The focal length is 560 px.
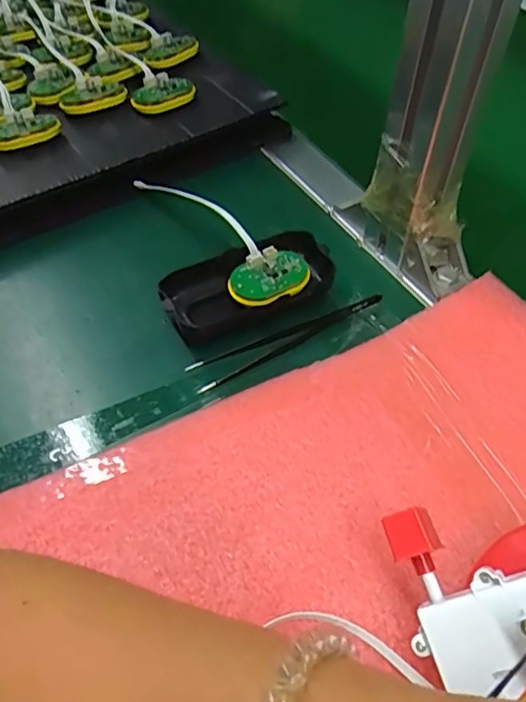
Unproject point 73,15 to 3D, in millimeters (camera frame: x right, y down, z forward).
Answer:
(-170, -301, 504)

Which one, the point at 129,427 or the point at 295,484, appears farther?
the point at 129,427

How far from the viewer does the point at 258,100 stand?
0.452 m

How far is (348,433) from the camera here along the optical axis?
0.303 m

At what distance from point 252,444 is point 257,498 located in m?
0.031

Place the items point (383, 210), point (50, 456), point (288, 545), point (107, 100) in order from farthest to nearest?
1. point (107, 100)
2. point (383, 210)
3. point (50, 456)
4. point (288, 545)

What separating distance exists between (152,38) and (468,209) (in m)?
0.449

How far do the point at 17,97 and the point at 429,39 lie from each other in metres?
0.324

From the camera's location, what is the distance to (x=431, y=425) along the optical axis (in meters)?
0.307

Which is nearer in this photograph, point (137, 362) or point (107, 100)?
point (137, 362)

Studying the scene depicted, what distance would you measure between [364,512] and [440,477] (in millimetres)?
46

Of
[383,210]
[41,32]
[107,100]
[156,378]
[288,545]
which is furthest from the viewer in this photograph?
[41,32]

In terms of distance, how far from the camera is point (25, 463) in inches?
11.95

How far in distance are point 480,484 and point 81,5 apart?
0.534 metres

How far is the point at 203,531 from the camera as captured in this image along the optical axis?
0.269 metres

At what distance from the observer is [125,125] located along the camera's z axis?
44.2 cm

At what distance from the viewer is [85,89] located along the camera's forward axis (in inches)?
17.51

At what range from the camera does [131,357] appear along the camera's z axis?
0.343 m

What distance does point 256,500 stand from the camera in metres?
0.278

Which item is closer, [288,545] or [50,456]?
[288,545]

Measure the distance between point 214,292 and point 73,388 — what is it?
0.107 meters

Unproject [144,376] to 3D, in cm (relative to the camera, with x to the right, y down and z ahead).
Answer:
(-7.1, 1.6, 33.8)

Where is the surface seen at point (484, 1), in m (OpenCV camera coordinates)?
(0.104, -0.164, 0.263)
